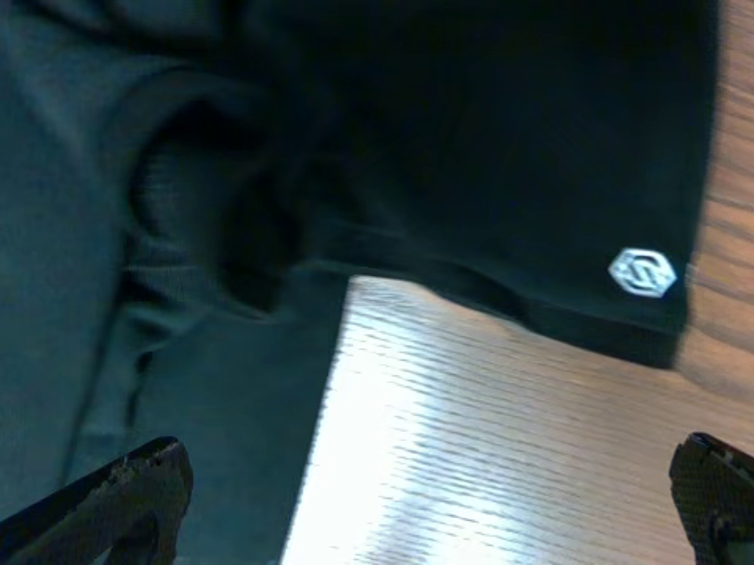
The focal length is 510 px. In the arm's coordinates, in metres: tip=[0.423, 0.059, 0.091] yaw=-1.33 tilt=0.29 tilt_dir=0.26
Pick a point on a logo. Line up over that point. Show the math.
Logo: pixel (643, 273)
Spot straight below the gripper: (431, 327)
Offset right in the image ≈ 0.075 m
Offset up in the image ≈ 0.023 m
Image right, in the arm's axes = (cos(yaw), sin(yaw)) = (cos(-1.33), sin(-1.33)) = (0.238, -0.971)
Image up, in the arm's axes = (-sin(yaw), cos(yaw)) = (0.971, 0.238)
Move = offset right · image right + offset up · image up = 0.075 · (0.238, -0.971) + 0.023 · (0.971, 0.238) = (0.040, -0.067) m
New position = tip + move = (0.423, 0.059) + (0.040, -0.067) = (0.463, -0.008) m
Distance to move = √(0.040² + (-0.067)²) = 0.078 m
Already lined up (within 0.02 m)? 0.078 ≥ 0.02, so no
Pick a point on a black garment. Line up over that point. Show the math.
Black garment: pixel (217, 154)
Spot straight below the gripper: (431, 327)
Offset right in the image ≈ -0.053 m
Offset up in the image ≈ 0.058 m
Image right, in the arm's axes = (cos(yaw), sin(yaw)) = (cos(-1.33), sin(-1.33)) = (0.238, -0.971)
Image up, in the arm's axes = (-sin(yaw), cos(yaw)) = (0.971, 0.238)
Move = offset right · image right + offset up · image up = -0.053 · (0.238, -0.971) + 0.058 · (0.971, 0.238) = (0.044, 0.065) m
New position = tip + move = (0.423, 0.059) + (0.044, 0.065) = (0.467, 0.124) m
Distance to move = √(0.044² + 0.065²) = 0.078 m
Already lined up (within 0.02 m)? 0.078 ≥ 0.02, so no
